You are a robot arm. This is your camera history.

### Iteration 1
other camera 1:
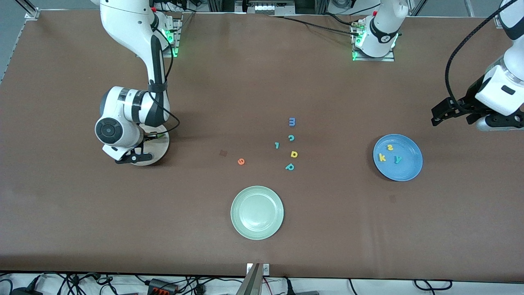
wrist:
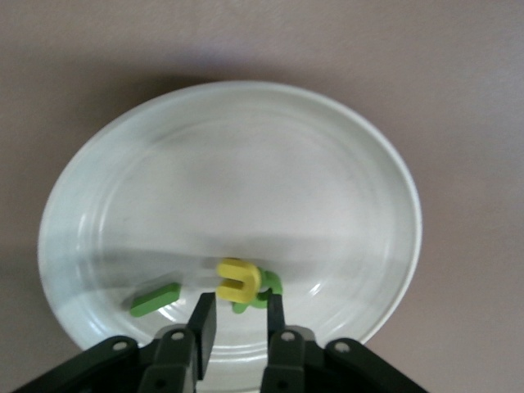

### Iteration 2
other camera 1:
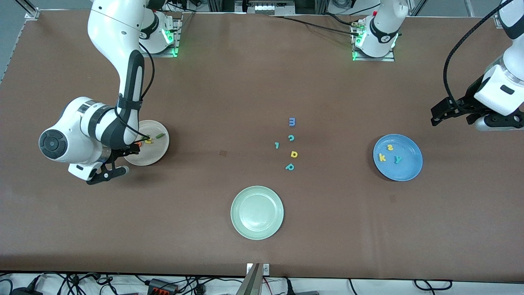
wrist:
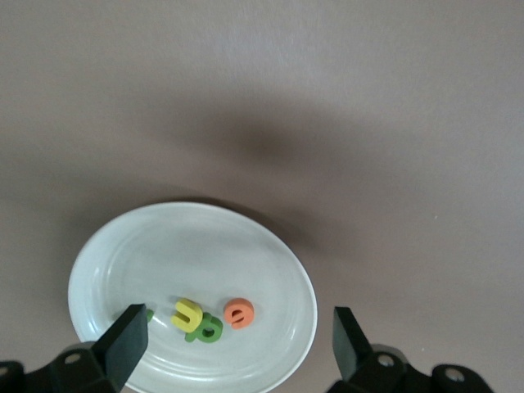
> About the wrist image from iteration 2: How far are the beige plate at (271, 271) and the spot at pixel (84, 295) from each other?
15.4 centimetres
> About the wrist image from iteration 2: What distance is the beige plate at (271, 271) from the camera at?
26.1 centimetres
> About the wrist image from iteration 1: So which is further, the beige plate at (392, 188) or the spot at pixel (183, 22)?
The beige plate at (392, 188)
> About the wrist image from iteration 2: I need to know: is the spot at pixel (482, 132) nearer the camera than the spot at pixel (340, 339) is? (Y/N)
N
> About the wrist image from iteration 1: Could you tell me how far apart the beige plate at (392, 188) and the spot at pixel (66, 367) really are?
16.1 centimetres
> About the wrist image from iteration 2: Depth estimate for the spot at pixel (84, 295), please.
25.7 centimetres
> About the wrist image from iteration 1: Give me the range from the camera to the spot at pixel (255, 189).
17.5 centimetres
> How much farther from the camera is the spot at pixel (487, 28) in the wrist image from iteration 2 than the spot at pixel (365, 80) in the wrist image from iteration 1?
4.1 centimetres
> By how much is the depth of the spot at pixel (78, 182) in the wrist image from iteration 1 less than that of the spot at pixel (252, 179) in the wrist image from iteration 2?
9.9 centimetres
